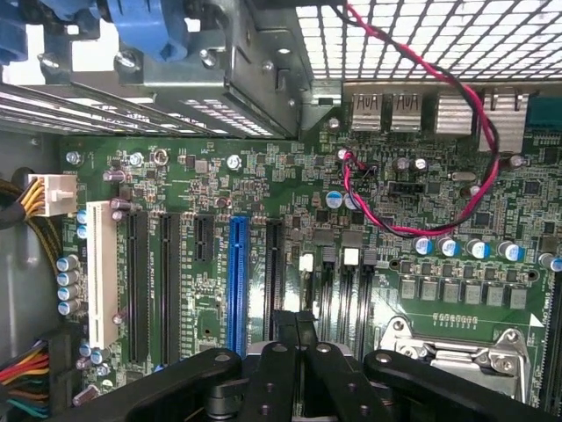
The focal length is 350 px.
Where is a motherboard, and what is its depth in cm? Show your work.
Pixel: (237, 230)
Opposite edges: (63, 245), (538, 261)
Size in pixels = √((538 − 63)² + (261 − 245)²) = 475 px
Real size ≈ 26.9 cm
Depth = focal length × real size ÷ size in pixels = 350 × 26.9 ÷ 475 = 19.8 cm
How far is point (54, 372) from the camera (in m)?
0.200
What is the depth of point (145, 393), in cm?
8.0
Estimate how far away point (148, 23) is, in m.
0.065
